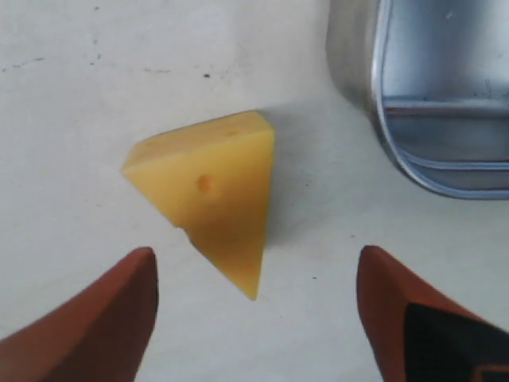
fingers to the cheese seen at (211,186) forward along the gripper's axis - 17 mm
L/R offset from the jaws to the cheese seen at (211,186) - 15 mm to the left
the cheese seen at (211,186) vertical offset from gripper line, tool frame - 23 mm up
